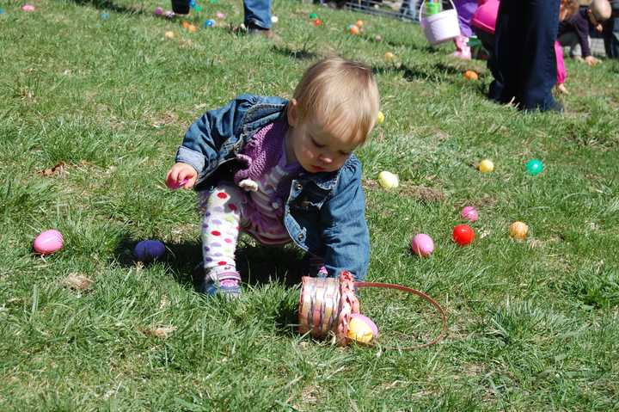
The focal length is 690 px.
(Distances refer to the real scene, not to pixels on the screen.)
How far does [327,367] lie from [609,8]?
12.1 m

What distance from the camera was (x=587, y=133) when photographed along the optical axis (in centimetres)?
580

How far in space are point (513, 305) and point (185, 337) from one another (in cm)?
144

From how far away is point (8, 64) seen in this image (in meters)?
5.05

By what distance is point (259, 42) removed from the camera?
6.98 metres

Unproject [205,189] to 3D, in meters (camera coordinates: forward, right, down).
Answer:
(3.02, -0.45, -0.07)

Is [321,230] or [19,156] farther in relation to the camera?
[19,156]

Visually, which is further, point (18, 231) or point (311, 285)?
point (18, 231)

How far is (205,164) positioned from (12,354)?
3.61 feet

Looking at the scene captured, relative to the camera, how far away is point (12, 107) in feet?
14.2

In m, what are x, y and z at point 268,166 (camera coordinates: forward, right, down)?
(2.92, -0.17, -0.17)

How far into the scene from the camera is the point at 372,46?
8.57 m

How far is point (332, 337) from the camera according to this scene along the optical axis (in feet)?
8.65

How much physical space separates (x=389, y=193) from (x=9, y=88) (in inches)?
102

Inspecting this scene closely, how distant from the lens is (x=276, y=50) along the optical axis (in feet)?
23.0

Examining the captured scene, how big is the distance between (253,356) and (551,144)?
3918 millimetres

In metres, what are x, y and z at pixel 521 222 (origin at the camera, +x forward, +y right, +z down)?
(4.09, 1.25, 0.10)

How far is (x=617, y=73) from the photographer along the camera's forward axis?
32.3 ft

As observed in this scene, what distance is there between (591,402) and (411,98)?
3.88 meters

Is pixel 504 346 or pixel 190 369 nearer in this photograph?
pixel 190 369

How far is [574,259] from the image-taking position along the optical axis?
3.73 meters

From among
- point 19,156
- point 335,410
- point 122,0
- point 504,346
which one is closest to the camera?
point 335,410

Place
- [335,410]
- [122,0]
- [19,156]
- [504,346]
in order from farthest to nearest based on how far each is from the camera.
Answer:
[122,0] → [19,156] → [504,346] → [335,410]
